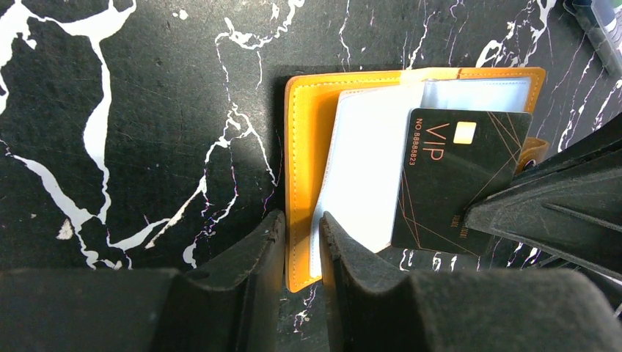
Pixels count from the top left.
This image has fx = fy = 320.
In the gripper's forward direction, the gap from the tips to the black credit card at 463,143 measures 3 centimetres.
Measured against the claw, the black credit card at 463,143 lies right.
